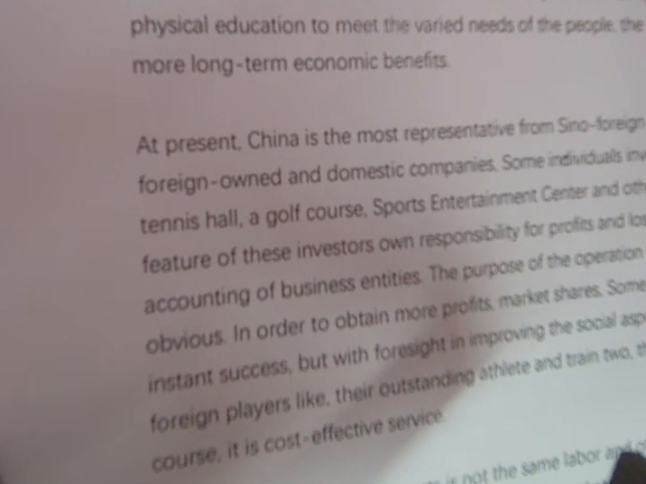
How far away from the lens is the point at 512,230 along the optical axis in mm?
119

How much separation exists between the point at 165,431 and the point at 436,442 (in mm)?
50

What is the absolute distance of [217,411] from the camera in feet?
0.350

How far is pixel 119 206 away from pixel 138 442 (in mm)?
37

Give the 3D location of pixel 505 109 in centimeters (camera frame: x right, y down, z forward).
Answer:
(3.4, -2.4, 11.5)

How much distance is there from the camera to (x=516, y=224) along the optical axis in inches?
4.67

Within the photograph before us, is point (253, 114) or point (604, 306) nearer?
point (253, 114)

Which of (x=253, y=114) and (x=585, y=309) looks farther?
(x=585, y=309)

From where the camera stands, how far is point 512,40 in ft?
0.372

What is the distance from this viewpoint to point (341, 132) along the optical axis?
0.349ft

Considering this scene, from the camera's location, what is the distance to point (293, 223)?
106 millimetres

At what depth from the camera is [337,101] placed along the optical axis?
105 millimetres

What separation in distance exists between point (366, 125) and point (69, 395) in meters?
0.065

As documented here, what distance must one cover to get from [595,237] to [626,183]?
12mm

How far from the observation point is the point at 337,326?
0.364ft

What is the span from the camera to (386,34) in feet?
0.349

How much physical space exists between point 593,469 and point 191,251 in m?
0.090

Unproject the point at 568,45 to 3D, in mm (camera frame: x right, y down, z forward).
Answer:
(48, -36, 117)

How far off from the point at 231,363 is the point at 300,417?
16 millimetres

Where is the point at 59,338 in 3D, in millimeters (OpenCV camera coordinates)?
(-42, 14, 98)
